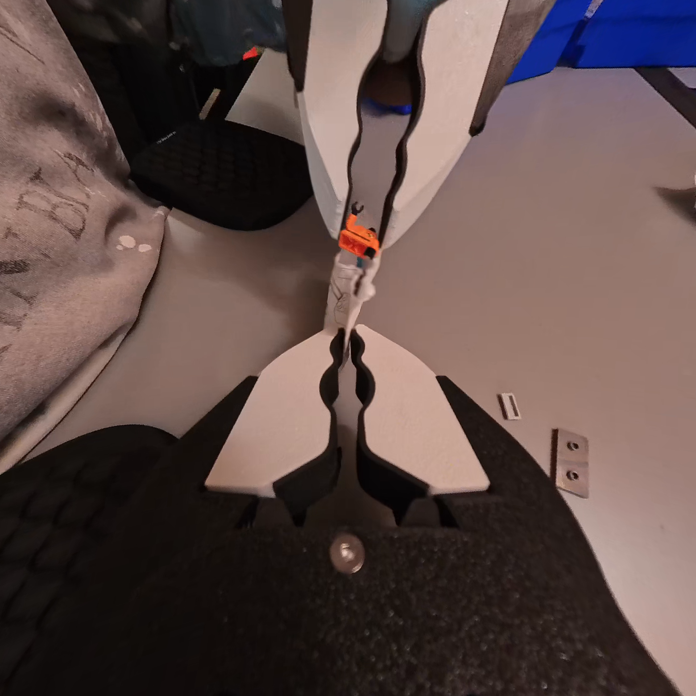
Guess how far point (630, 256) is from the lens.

That's 23.7 cm.

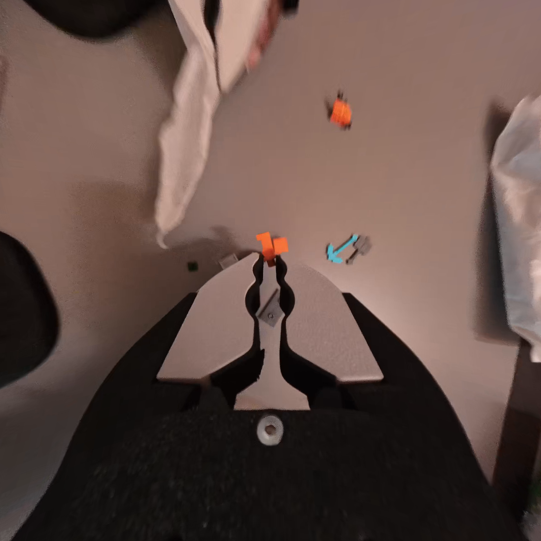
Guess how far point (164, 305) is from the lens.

That's 19.9 cm.

